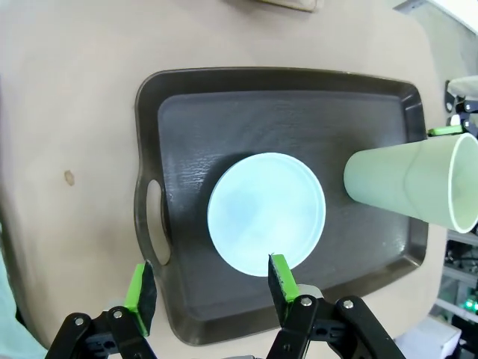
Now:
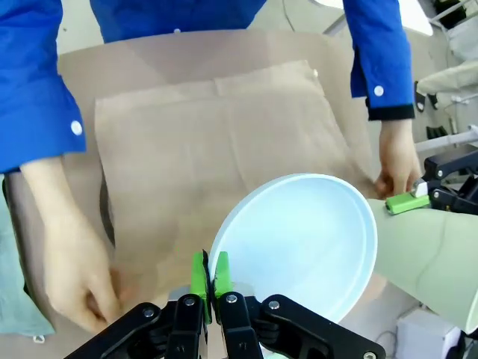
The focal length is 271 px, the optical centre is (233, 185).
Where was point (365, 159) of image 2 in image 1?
hidden
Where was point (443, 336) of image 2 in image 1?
[442, 344]
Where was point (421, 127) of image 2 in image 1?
hidden
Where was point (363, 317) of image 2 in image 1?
hidden
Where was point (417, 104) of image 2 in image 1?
[447, 104]
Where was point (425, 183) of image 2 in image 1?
moved
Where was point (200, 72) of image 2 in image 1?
[285, 31]
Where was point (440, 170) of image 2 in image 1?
moved
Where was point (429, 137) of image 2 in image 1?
hidden
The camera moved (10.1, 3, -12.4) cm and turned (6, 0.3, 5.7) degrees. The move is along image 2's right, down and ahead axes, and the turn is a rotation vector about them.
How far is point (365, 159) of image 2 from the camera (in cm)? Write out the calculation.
Same point in image 1: hidden, so can't triangulate
Depth by eye ≈ 51.5 cm
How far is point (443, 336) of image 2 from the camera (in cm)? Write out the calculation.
Same point in image 1: (442, 344)
Lens distortion: too large to triangulate
Depth by eye ≈ 117.3 cm
